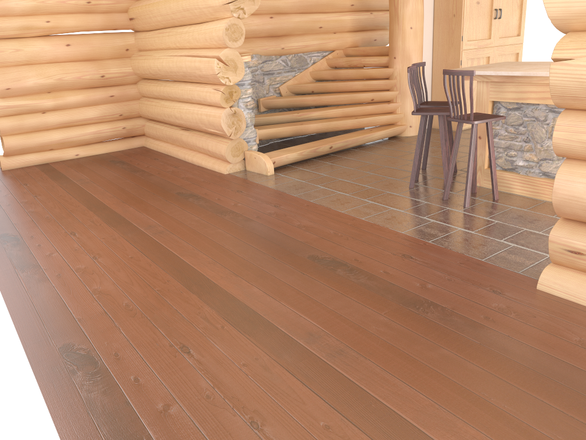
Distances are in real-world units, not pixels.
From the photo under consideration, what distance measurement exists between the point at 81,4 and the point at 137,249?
18.0 feet

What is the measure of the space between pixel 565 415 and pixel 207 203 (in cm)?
421

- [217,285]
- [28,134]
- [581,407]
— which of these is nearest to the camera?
[581,407]

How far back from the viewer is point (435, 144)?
7.85 metres

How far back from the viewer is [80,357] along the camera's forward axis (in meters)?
3.02

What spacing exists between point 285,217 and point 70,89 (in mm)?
5330

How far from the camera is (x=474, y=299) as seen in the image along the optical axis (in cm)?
336

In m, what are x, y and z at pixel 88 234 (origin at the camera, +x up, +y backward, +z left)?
(-0.14, -5.05, 2.03)

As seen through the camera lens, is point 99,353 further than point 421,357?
Yes

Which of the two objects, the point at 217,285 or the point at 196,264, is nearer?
the point at 217,285

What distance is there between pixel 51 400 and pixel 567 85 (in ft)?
11.2

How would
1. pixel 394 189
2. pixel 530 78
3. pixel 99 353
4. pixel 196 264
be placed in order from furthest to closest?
pixel 394 189, pixel 530 78, pixel 196 264, pixel 99 353

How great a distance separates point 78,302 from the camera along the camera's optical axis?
3682mm

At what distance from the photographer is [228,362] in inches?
113

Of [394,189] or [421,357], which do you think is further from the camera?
[394,189]

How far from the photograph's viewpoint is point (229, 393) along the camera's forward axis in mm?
2629

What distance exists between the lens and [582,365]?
8.72 feet

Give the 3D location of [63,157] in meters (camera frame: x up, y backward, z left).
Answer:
(1.05, -8.52, 3.86)

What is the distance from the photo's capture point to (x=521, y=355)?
2768mm

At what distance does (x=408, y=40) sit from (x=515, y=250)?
202 inches

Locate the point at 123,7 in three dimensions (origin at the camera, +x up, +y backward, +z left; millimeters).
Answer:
(3552, -8503, 2833)

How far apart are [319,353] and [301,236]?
183 cm

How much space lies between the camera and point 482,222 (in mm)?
4665
